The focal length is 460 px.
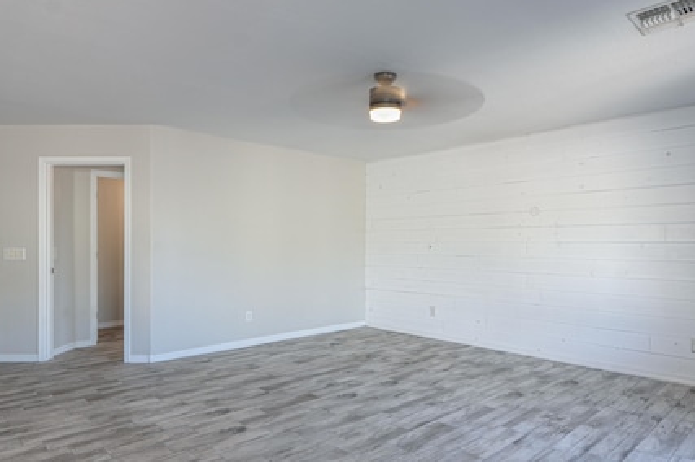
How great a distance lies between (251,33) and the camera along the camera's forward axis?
2778 mm

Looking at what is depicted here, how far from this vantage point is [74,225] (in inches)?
220

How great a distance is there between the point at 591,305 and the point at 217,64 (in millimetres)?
4158

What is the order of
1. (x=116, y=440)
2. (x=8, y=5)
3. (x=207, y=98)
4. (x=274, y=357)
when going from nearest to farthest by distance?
(x=8, y=5)
(x=116, y=440)
(x=207, y=98)
(x=274, y=357)

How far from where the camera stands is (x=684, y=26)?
2681 millimetres

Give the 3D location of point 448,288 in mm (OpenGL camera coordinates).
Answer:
(1317, -760, -6021)

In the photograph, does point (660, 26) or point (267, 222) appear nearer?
point (660, 26)

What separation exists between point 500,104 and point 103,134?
3992 millimetres

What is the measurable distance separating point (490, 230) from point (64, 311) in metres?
5.09

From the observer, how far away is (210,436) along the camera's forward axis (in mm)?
2984

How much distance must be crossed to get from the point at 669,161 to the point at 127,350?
5.62 m

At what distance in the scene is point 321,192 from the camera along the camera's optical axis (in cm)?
648

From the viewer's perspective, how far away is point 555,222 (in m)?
5.03

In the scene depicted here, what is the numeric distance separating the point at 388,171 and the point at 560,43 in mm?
3994

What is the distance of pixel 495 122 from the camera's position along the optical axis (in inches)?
186

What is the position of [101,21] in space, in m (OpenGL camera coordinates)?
(-1.36, 1.16, -2.64)

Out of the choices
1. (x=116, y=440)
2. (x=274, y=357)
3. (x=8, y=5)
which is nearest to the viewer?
(x=8, y=5)

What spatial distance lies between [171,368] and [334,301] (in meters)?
2.59

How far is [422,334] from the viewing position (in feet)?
20.7

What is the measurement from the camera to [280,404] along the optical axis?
11.8ft

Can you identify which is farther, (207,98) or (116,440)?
(207,98)

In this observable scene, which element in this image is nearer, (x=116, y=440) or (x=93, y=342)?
(x=116, y=440)

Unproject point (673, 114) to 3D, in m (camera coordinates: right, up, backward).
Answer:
(2.96, 1.05, -4.24)
